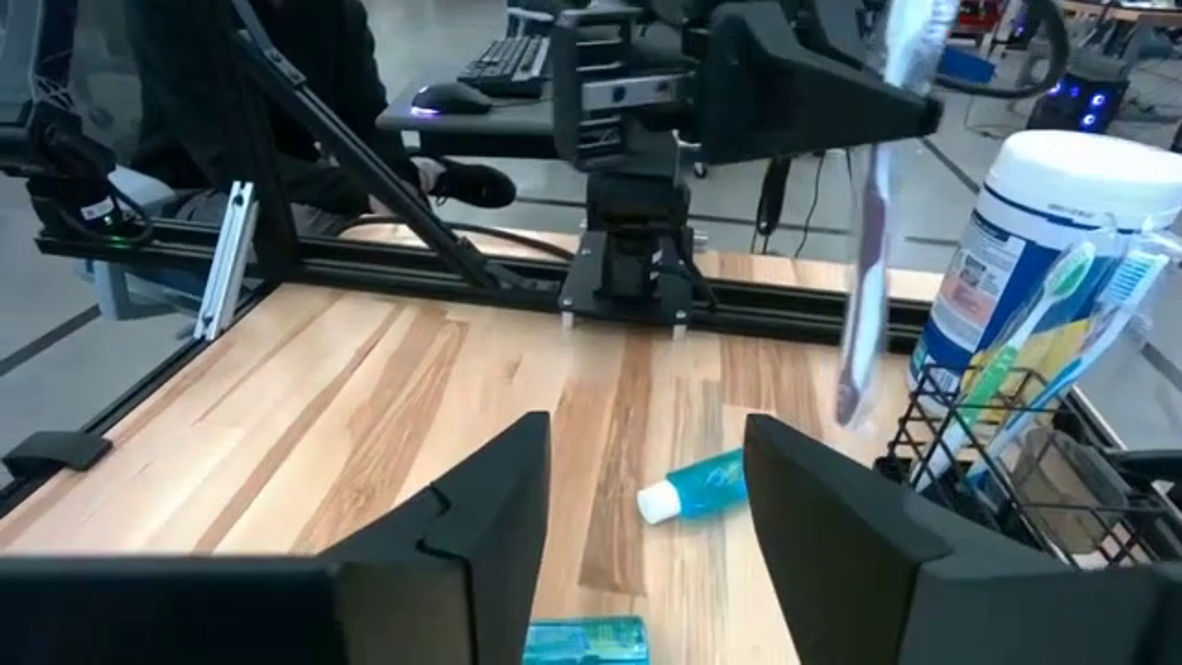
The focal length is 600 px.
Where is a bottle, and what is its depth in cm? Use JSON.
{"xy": [704, 488], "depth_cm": 39.4}
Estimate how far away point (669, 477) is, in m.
0.399
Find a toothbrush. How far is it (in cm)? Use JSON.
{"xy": [1068, 270], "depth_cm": 32.5}
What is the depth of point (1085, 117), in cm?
353.6
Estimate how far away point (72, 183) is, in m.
0.621
